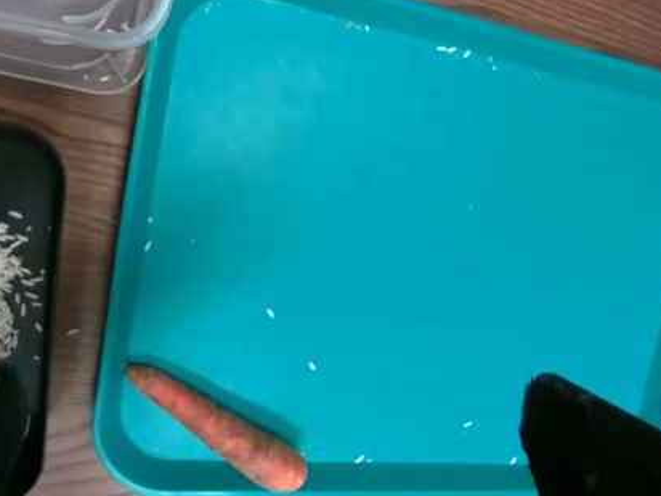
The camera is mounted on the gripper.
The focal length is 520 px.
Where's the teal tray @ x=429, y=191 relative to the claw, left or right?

right

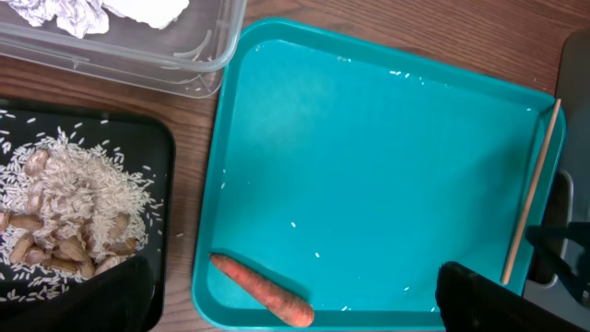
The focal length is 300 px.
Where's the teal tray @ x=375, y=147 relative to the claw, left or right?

right

